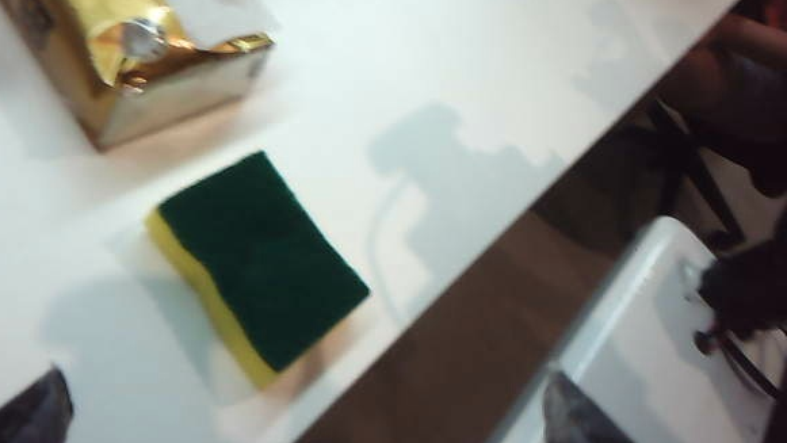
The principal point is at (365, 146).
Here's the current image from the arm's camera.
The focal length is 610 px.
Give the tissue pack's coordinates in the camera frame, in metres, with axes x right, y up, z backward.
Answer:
(-0.128, 0.057, -0.301)
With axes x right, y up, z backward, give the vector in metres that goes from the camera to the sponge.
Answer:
(-0.045, -0.070, -0.306)
